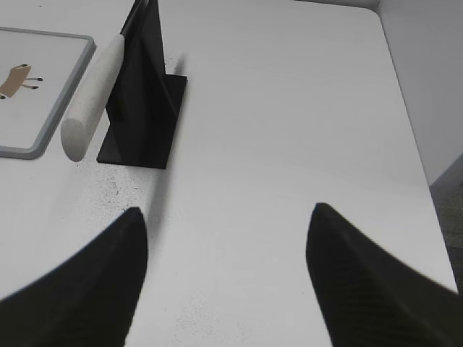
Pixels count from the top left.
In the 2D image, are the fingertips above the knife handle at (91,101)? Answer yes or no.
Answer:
no
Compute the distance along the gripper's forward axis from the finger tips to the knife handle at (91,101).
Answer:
15.7 centimetres
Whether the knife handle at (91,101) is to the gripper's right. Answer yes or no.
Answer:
no
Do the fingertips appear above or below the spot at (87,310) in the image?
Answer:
above
